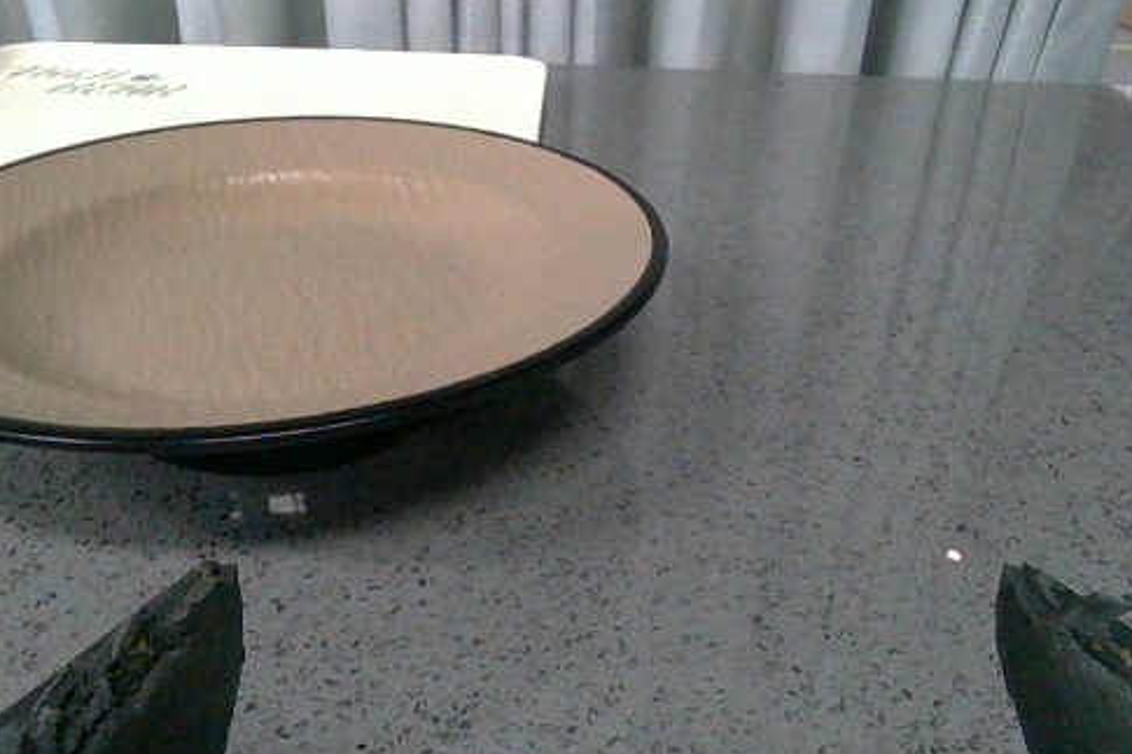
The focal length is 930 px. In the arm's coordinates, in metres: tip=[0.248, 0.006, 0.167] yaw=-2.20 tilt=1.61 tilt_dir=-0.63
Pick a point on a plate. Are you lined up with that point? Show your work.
Plate: pixel (246, 267)
Spot straight below the gripper: below the image
Offset right in the image ~ -0.101 m
Offset up in the image ~ 0.211 m
Image right, in the arm's axes = (cos(yaw), sin(yaw)) = (cos(-2.20), sin(-2.20)) = (-0.589, -0.808)
Image up, in the arm's axes = (-sin(yaw), cos(yaw)) = (0.808, -0.589)
Move = offset right * image right + offset up * image up = -0.101 * (-0.589, -0.808) + 0.211 * (0.808, -0.589) = (0.230, -0.043) m
New position = tip + move = (0.248, 0.006) + (0.230, -0.043) = (0.478, -0.037) m
Distance to move = sqrt(0.230**2 + (-0.043)**2) = 0.234 m
Lined up (within 0.02 m)? 0.234 >= 0.02, so no
